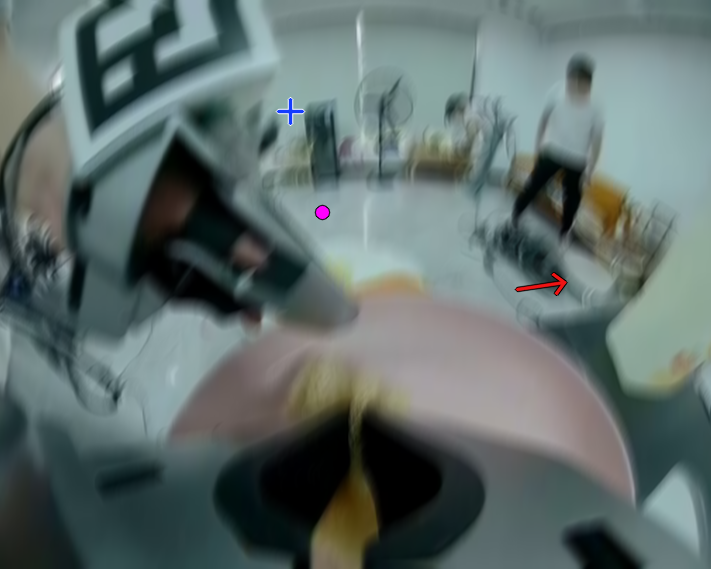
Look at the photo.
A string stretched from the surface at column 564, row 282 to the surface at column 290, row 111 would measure 12.2 feet.
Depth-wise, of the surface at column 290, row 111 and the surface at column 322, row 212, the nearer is the surface at column 322, row 212.
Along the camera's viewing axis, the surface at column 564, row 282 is 3.6 feet out.
